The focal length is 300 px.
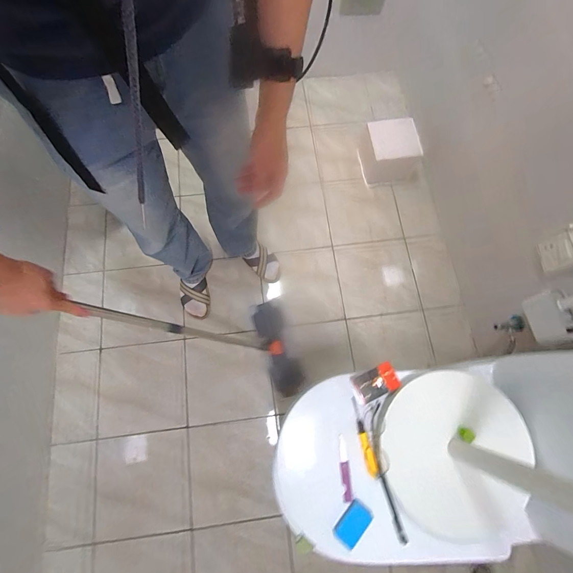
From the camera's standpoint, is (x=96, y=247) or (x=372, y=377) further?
(x=96, y=247)

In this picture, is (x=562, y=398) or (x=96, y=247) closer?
(x=562, y=398)

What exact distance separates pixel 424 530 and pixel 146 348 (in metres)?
0.97

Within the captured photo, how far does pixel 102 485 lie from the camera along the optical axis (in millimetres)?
977

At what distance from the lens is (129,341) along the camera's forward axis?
1103 millimetres

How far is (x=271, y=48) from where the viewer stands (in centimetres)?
38.6

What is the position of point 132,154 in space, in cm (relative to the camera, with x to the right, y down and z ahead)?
(-27.2, -23.3, 52.5)

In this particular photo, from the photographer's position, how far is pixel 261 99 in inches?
17.31

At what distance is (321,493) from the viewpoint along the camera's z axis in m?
0.58

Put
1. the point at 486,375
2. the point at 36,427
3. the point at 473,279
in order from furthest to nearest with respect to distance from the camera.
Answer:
the point at 473,279
the point at 36,427
the point at 486,375

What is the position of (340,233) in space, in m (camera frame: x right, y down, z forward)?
(0.219, -0.213, 1.201)

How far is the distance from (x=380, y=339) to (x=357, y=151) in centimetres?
81.1

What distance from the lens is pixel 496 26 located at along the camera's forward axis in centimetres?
87.1

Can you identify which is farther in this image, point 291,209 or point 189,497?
point 291,209

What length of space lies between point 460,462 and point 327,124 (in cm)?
132.3

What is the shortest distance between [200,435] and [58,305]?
676 mm

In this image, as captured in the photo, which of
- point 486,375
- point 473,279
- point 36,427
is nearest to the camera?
point 486,375

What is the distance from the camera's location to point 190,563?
3.003ft

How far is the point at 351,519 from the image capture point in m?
0.56

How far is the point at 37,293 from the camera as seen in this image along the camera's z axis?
489 millimetres

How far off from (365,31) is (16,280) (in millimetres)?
1619

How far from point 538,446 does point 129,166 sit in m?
0.92

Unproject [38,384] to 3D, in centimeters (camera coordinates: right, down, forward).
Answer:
(-81.7, 32.2, 97.9)
